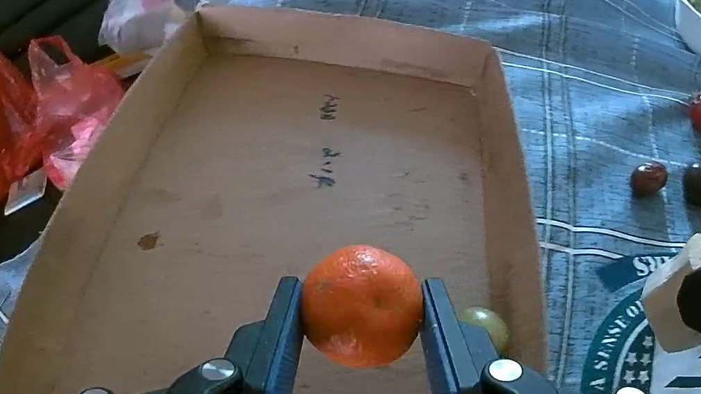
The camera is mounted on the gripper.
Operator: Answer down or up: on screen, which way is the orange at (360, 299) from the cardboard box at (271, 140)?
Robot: Down
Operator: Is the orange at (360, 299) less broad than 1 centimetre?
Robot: No
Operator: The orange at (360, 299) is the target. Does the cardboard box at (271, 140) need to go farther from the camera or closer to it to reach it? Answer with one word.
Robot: Closer
